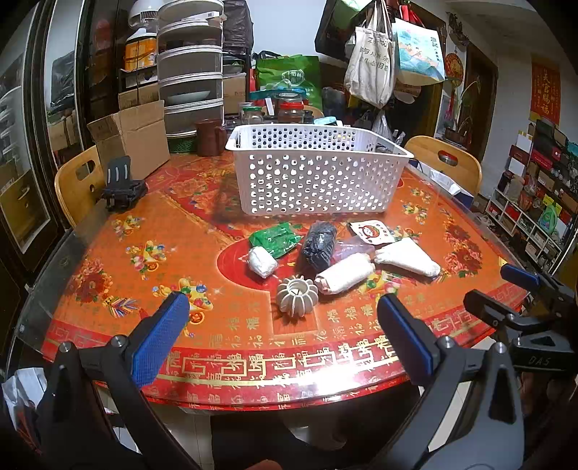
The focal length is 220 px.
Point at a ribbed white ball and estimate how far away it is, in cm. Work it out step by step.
Position in the image: (296, 296)
Edge pixels: (276, 298), (318, 295)
Apparent span = √((318 − 276)² + (298 − 295)²) = 42 px
Real span ≈ 4.2 cm
Depth = focal length × real span / apparent span = 220 × 4.2 / 42 = 22.0 cm
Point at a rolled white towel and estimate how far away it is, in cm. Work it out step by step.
Position in the image: (345, 273)
Edge pixels: (337, 262), (352, 287)
Apparent span = √((352 − 337)² + (287 − 262)²) = 29 px
Real span ≈ 3.3 cm
Depth = focal length × real span / apparent span = 220 × 3.3 / 29 = 25.0 cm
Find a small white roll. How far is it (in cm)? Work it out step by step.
Position in the image: (261, 261)
Edge pixels: (249, 251), (272, 273)
Apparent span = √((272 − 249)² + (273 − 251)²) = 32 px
Real span ≈ 3.9 cm
Depth = focal length × real span / apparent span = 220 × 3.9 / 32 = 26.8 cm
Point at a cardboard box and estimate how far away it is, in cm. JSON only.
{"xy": [131, 139], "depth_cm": 42.2}
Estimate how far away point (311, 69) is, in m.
1.042
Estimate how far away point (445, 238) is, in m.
0.339
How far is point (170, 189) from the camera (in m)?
0.458
